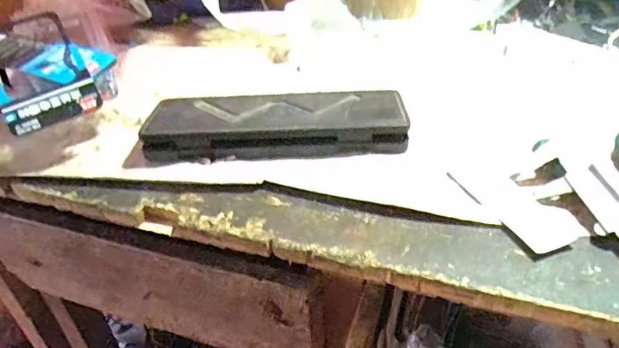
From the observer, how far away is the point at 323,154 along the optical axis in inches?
17.13

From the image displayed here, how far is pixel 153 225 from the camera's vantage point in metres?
0.405

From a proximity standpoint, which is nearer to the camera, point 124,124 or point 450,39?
point 124,124

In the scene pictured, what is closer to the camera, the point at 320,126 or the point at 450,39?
the point at 320,126

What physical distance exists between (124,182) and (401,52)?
345mm

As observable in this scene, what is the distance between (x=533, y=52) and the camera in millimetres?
526

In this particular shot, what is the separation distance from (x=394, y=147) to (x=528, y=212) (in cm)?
12.3

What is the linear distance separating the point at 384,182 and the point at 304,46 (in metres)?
0.268

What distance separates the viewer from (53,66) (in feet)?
1.544

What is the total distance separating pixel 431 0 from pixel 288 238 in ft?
1.513

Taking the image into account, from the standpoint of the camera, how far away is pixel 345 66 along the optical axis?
0.571m

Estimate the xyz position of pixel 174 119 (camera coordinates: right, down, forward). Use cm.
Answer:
(-12.3, -4.9, 44.6)

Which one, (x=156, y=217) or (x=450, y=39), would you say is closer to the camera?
(x=156, y=217)

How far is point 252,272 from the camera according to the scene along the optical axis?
16.91 inches

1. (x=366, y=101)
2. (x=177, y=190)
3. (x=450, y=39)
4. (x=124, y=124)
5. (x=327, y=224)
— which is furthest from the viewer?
(x=450, y=39)

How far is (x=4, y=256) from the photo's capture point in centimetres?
57.9

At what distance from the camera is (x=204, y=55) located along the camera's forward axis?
64.0cm

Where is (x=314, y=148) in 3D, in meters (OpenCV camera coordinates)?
(0.004, -0.022, 0.434)

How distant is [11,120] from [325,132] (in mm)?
265

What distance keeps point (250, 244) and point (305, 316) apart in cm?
10.8

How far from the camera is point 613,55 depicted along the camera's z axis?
487 millimetres

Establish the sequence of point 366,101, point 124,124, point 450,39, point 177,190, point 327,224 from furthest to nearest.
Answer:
point 450,39 → point 124,124 → point 366,101 → point 177,190 → point 327,224

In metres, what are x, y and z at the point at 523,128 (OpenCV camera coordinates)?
(0.192, -0.041, 0.441)
